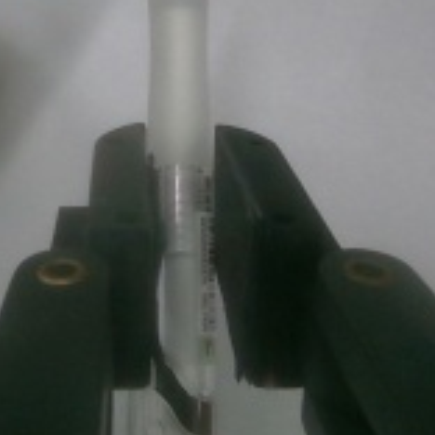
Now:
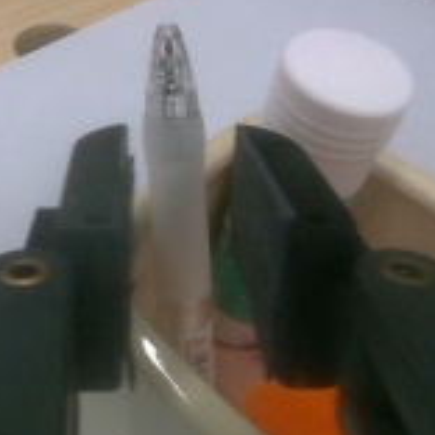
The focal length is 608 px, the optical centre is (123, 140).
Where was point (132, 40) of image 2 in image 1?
out of view
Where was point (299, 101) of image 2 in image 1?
moved
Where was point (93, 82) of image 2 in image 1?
out of view
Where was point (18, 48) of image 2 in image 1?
out of view
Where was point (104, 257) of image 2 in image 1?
on the gripper
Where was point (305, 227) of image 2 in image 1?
on the gripper
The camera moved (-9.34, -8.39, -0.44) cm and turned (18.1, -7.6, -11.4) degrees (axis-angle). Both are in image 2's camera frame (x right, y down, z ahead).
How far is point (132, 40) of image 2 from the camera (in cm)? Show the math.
Same point in image 1: out of view, so can't triangulate
Depth by eye ≈ 36.1 cm
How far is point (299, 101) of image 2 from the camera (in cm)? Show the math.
Same point in image 1: it moved, so can't triangulate
Depth by eye ≈ 11.0 cm
